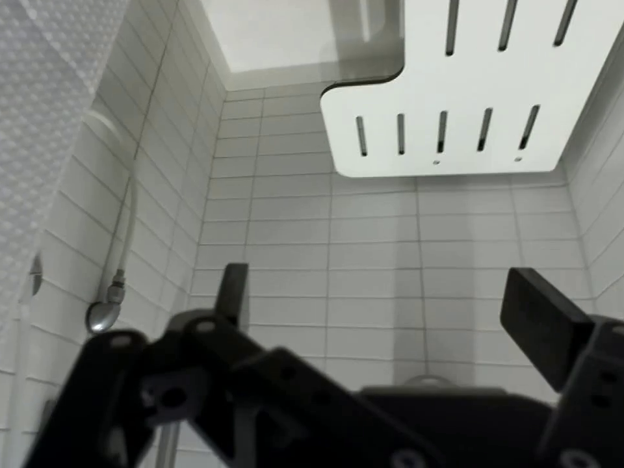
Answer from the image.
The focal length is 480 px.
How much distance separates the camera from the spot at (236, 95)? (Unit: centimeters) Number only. 151.3
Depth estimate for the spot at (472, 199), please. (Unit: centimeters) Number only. 122.5
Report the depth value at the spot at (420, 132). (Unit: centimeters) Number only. 107.4
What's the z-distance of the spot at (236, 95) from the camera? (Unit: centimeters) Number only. 151.1
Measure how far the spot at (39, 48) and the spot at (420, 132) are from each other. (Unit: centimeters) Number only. 87.9
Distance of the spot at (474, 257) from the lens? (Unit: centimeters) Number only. 114.8
